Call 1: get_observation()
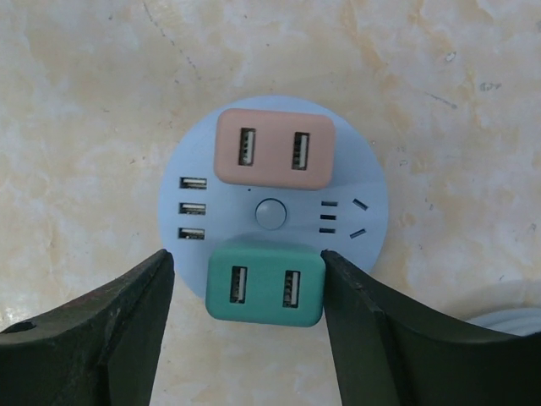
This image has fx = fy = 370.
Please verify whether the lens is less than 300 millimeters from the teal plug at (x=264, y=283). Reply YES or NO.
YES
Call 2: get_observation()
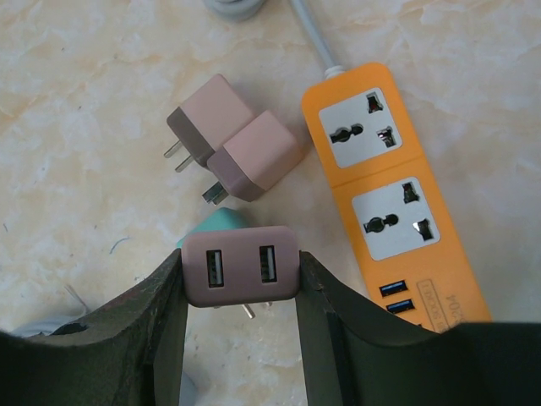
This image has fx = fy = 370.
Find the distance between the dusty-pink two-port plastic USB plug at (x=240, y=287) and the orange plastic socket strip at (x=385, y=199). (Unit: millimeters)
96 millimeters
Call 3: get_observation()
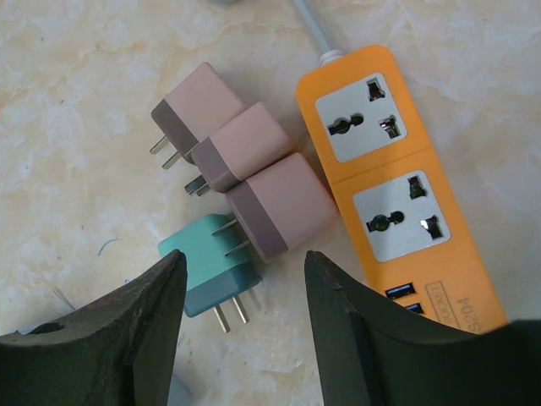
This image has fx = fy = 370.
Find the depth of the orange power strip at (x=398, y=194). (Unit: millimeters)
168 millimeters
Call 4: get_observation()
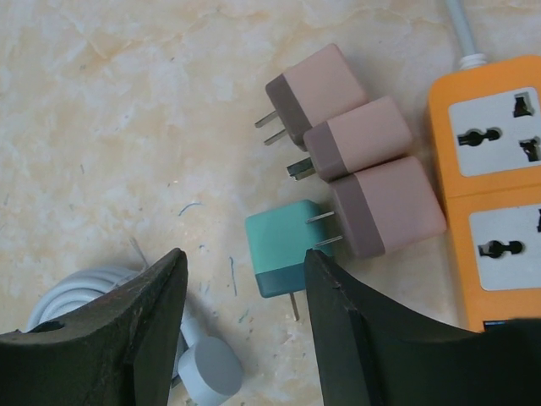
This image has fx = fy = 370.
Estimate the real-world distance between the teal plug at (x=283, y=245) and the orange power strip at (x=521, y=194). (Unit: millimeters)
108 millimeters
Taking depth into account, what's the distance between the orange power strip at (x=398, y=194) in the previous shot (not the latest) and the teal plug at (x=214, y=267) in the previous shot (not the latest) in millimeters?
98 millimeters
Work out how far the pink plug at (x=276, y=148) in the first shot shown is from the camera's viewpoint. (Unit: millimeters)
121 millimeters
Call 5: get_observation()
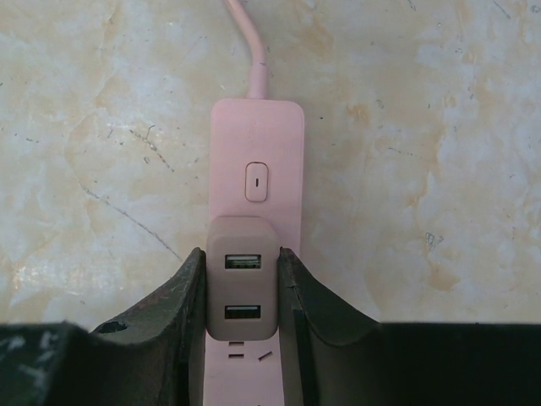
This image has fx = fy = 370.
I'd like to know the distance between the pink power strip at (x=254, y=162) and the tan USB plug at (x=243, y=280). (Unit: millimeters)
62 millimeters
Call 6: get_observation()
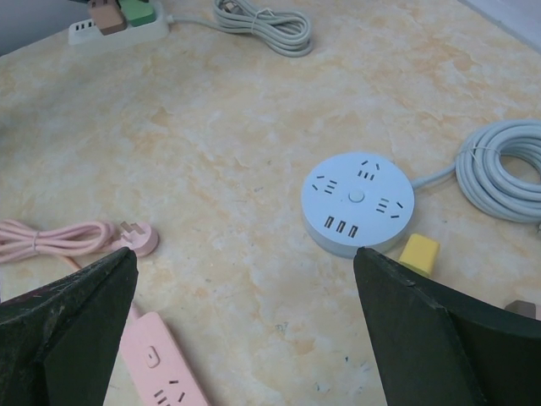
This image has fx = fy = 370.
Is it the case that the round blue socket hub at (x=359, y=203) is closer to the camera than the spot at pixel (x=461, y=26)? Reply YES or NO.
YES
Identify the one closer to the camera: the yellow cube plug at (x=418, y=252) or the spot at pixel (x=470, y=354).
The spot at pixel (x=470, y=354)
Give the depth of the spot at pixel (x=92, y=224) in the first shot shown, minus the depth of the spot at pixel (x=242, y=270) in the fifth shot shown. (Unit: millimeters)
77 millimeters
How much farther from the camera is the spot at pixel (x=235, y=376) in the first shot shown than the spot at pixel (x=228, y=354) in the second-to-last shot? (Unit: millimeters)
39 millimeters
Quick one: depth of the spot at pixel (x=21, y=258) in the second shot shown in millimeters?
270 millimeters
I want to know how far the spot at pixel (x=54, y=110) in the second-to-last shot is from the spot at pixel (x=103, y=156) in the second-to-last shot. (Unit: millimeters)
35 millimeters
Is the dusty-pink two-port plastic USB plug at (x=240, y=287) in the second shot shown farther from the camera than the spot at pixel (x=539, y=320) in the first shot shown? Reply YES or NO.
NO
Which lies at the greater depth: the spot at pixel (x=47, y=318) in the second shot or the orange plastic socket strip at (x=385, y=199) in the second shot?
The spot at pixel (x=47, y=318) in the second shot
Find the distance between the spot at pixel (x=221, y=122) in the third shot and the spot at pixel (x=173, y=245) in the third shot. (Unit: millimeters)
72 millimeters
